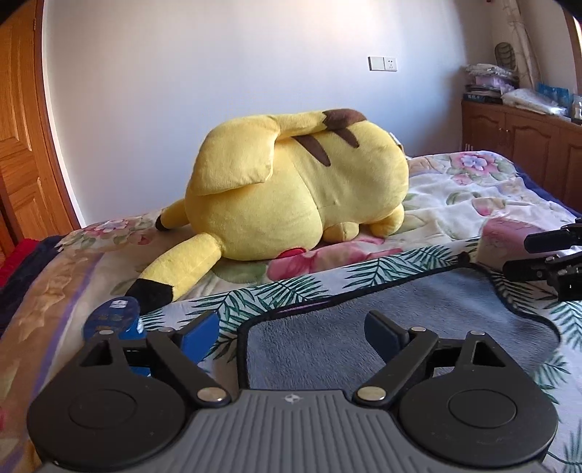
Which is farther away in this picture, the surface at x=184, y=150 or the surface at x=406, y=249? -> the surface at x=184, y=150
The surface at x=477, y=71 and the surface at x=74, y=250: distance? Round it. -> about 206 cm
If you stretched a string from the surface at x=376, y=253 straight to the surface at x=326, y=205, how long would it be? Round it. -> about 11 cm
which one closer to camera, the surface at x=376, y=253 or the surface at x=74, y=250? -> the surface at x=376, y=253
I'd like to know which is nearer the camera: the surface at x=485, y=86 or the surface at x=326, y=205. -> the surface at x=326, y=205
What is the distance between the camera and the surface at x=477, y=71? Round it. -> about 108 cm
